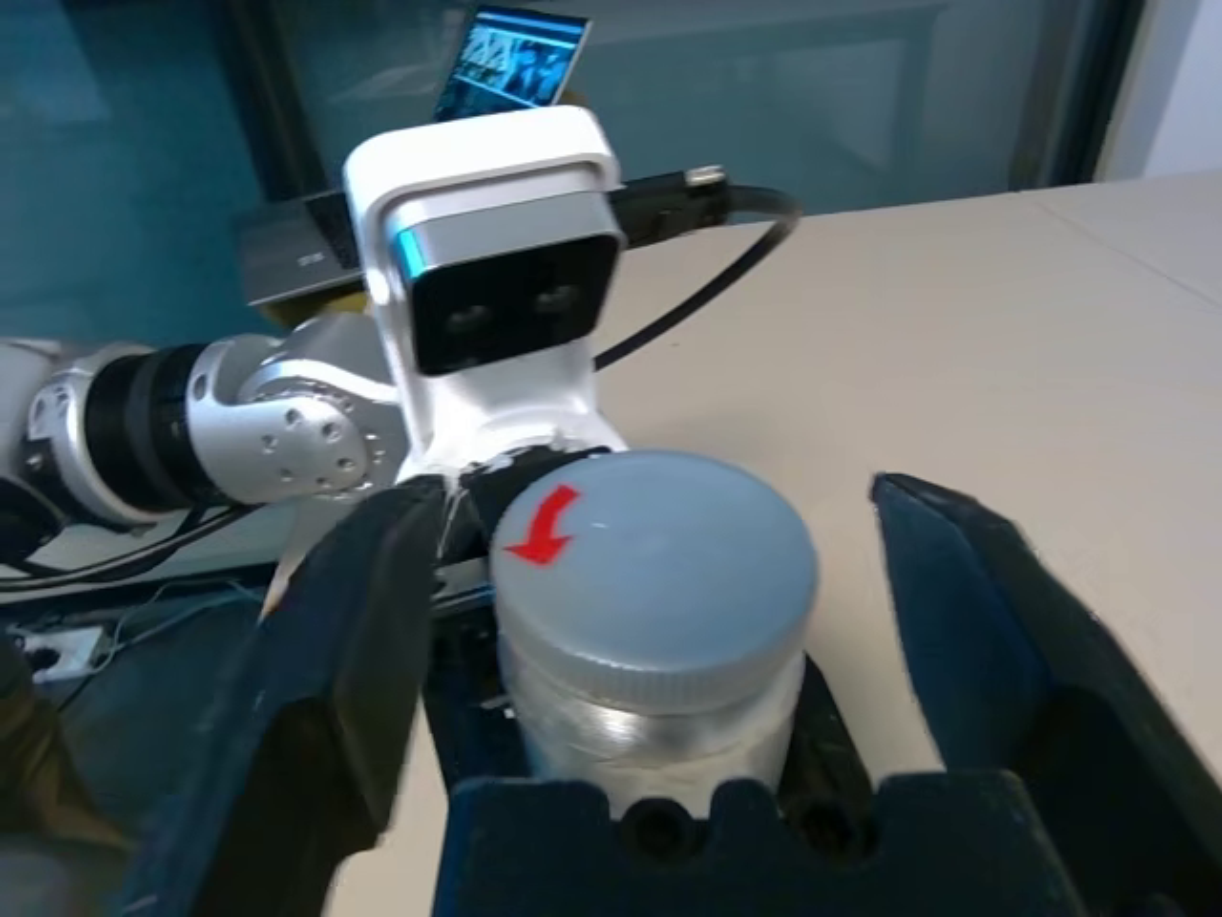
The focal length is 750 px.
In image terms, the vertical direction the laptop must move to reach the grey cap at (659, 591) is down.
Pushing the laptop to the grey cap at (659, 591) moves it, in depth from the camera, closer
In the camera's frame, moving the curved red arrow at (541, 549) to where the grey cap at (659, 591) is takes 2 cm right, 1 cm down and 1 cm back.
